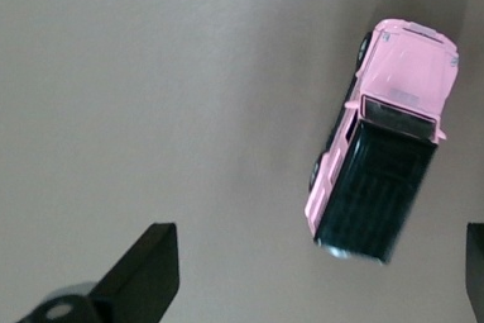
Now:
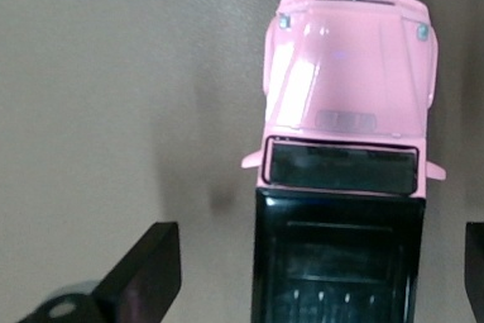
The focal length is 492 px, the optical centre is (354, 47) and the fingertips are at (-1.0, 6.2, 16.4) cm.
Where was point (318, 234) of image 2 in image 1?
[380, 149]
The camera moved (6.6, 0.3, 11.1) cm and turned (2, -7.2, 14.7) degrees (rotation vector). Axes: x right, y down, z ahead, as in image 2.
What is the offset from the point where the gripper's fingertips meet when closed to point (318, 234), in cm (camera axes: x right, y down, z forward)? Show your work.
In image 1: (380, 149)
Lens distortion: small
With the camera's turn undone = (380, 149) rotated by (-2, 7.2, -14.7) degrees = (471, 151)
Disparity in x = 471 - 318 = 153 px
Pixels from centre = 471 - 354 = 117 px
Depth = (focal length · move right - pixels from centre · move ahead) / disparity = (492 · 6.6 - 117 · 11.1) / 153 = (3247.2 - 1298.7) / 153 = 1948.5 / 153 = 12.7 cm
Right of the camera = (x - centre x) · depth / focal length = (318 - 354) · 12.7 / 492 = -0.9 cm
Down from the camera = (y - centre y) · depth / focal length = (234 - 47) · 12.7 / 492 = 4.8 cm
Offset = (right, down, depth) - fingertips = (-0.9, 4.8, 12.7) - (-1.0, 6.2, 16.4) = (0.1, -1.4, -3.7) cm
Is that point where the fingertips would close? maybe
